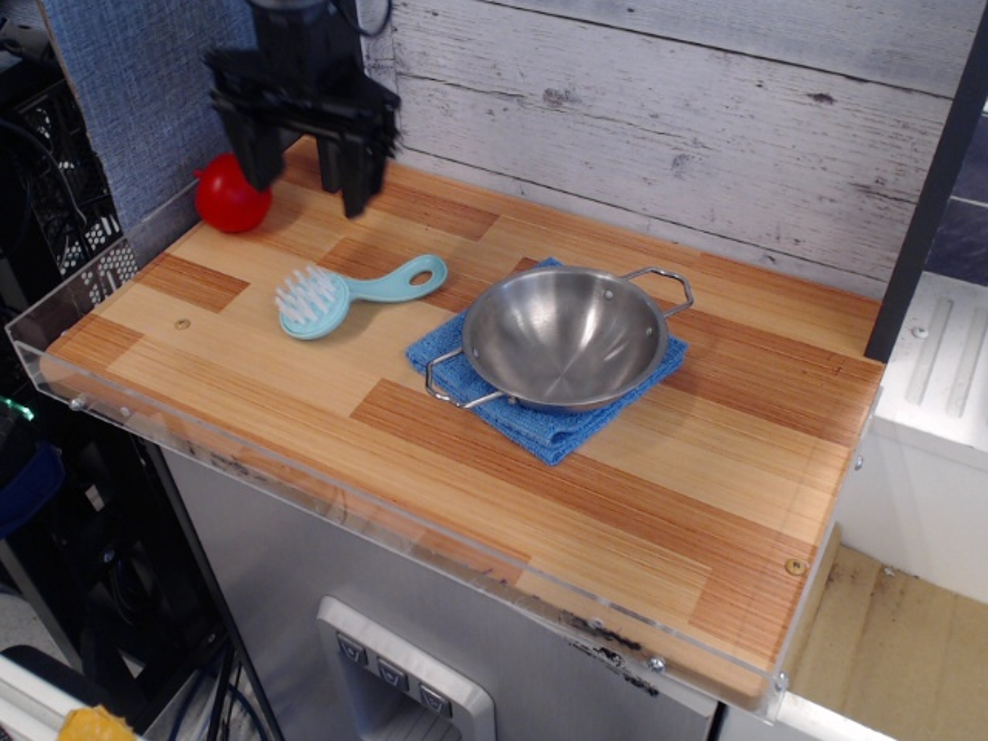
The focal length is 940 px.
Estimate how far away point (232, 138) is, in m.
0.469
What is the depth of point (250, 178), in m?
0.486
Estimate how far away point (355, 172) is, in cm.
45.3
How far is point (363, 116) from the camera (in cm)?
44.4
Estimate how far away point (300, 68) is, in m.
0.427
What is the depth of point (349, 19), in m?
0.444
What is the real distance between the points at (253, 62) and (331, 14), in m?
0.051
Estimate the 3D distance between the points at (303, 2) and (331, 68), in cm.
4.3
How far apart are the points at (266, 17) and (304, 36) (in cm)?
1.9
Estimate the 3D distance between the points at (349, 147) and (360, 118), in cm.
1.5
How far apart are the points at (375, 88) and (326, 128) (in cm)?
3.3
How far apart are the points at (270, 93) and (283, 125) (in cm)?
2.3
